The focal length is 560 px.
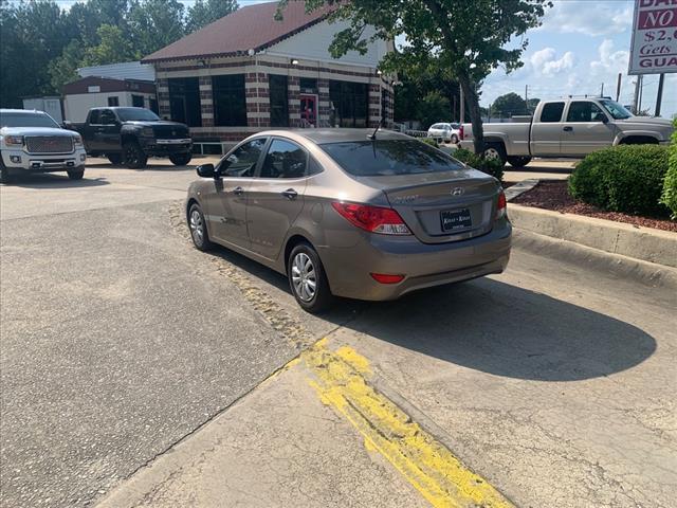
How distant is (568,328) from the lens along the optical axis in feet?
15.9

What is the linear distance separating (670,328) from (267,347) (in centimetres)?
348

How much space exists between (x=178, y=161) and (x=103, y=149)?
9.17ft

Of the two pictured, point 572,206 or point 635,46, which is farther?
point 635,46

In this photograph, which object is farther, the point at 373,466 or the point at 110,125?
the point at 110,125

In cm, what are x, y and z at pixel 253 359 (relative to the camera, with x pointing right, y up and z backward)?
(-67, -83, -441)

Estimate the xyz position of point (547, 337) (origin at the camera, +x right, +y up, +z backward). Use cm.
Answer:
(174, -69, -468)

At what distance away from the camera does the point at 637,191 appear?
23.9 feet

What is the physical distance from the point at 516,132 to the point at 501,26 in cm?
556

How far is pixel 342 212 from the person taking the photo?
185 inches

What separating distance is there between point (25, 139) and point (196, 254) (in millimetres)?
10895

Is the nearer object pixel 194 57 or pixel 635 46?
pixel 635 46

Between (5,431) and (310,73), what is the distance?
2498cm

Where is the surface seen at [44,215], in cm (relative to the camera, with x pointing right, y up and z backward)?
(-542, 71, -1034)

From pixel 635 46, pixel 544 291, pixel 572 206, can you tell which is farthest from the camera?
pixel 635 46

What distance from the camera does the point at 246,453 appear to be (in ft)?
10.5

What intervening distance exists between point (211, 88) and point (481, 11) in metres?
18.0

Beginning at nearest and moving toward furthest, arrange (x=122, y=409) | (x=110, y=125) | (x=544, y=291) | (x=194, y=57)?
(x=122, y=409) → (x=544, y=291) → (x=110, y=125) → (x=194, y=57)

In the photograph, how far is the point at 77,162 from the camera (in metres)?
16.4

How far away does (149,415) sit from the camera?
363 centimetres

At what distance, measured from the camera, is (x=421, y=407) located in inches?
142

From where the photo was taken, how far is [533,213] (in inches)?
312

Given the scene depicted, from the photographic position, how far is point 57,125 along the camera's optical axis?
56.6ft
